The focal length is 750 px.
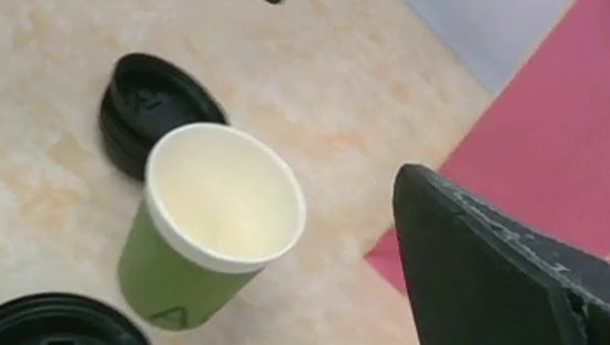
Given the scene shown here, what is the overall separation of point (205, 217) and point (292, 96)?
0.824 feet

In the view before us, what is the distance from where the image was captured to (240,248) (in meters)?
0.410

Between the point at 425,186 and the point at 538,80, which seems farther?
the point at 538,80

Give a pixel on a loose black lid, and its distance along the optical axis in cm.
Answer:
[151,113], 51.5 cm

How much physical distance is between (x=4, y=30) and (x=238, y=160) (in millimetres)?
241

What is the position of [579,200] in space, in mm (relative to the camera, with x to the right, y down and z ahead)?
(156, 14, 465)

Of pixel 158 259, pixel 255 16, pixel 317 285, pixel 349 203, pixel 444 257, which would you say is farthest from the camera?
pixel 255 16

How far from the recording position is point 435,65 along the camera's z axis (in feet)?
2.597

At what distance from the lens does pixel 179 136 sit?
1.336ft

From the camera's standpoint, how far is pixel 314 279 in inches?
21.12

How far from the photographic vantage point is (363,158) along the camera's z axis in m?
0.642

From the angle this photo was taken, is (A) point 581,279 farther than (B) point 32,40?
No

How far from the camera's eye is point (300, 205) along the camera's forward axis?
0.415 metres

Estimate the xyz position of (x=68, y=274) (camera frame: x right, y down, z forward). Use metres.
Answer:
(-0.143, 0.062, 0.446)

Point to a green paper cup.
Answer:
(210,231)

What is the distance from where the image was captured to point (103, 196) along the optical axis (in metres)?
0.493

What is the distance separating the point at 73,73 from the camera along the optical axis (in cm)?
54.7

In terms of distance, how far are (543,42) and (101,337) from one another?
0.282 m

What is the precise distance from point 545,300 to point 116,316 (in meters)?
0.231
